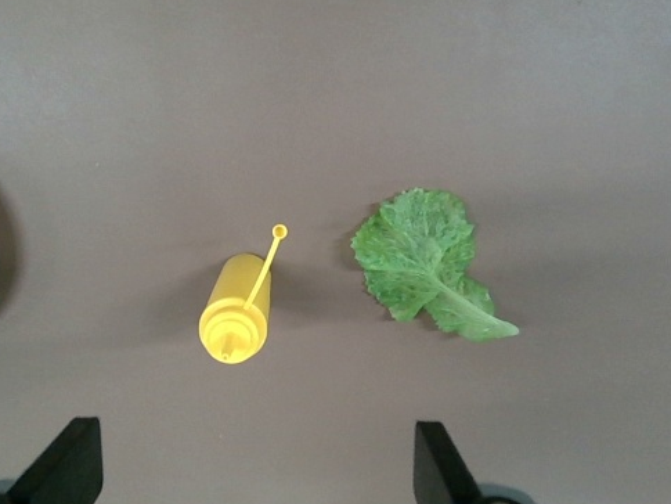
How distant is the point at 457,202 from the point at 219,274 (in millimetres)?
231

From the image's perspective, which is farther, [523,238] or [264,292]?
[523,238]

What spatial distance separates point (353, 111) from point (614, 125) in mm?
244

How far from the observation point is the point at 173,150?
471 millimetres

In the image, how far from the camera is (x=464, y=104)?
49.0cm

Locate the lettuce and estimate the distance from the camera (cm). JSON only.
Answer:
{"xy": [422, 262], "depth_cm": 49.5}

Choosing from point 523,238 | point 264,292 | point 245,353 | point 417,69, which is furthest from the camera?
point 523,238

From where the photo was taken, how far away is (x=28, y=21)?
433 millimetres

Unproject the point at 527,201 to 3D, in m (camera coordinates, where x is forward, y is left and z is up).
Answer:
(0.517, -0.181, 0.048)

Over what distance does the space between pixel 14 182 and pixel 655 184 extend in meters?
0.597

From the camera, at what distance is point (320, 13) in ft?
1.502

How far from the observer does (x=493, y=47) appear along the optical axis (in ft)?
1.576

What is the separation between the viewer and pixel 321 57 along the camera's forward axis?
467 mm

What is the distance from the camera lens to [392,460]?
0.567 metres

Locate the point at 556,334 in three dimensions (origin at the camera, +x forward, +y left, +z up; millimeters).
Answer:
(552, -221, -82)

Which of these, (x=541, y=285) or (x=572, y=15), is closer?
(x=572, y=15)

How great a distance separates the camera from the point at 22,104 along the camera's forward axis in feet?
1.470

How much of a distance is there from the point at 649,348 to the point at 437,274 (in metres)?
0.246
